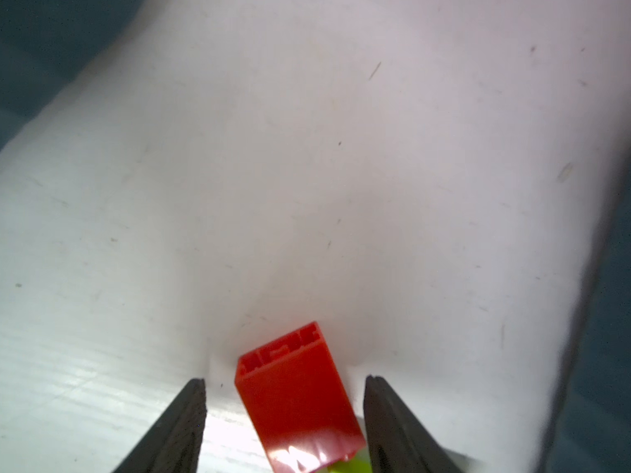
I want to know how far the red lego near (295, 403) is from the camera. Report lengths in inches. about 3.6 inches
I want to know how far the spot at (422, 238) is from the camera. Report lengths in inches. about 4.3 inches
I want to know how far the spot at (73, 11) is from the camera. Report lengths in inches. about 2.4 inches
I want to know how far the spot at (335, 186) is from the camera. Report lengths in inches. about 4.0 inches
I want to know how far the spot at (379, 215) is from the camera. Report lengths in inches. about 4.1 inches
I want to know how far the spot at (96, 19) is from the camera. Report lengths in inches. about 2.7 inches
depth from camera for the spot at (205, 333)
Report lengths in inches. about 3.9 inches
How far from the camera would you say the spot at (389, 10) is (inches)? about 3.9 inches
